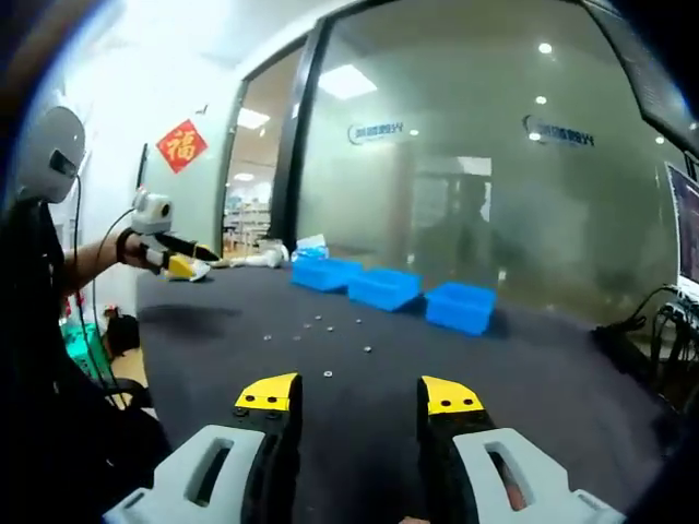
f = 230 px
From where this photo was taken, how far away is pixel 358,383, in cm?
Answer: roughly 21.7 cm
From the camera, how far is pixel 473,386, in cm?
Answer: roughly 20.9 cm
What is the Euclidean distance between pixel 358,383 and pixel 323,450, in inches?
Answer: roughly 3.7 in
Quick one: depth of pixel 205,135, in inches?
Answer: roughly 50.5 in
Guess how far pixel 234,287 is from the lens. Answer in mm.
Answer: roughly 488 mm
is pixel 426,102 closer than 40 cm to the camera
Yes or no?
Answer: no
